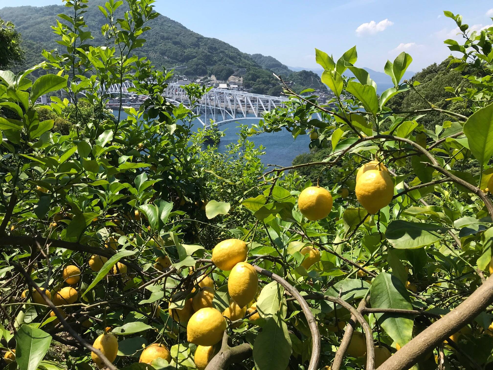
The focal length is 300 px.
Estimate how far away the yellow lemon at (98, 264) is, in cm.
102.3
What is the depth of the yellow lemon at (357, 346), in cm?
66.0
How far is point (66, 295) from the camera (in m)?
0.993
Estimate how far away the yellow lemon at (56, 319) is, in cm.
96.9
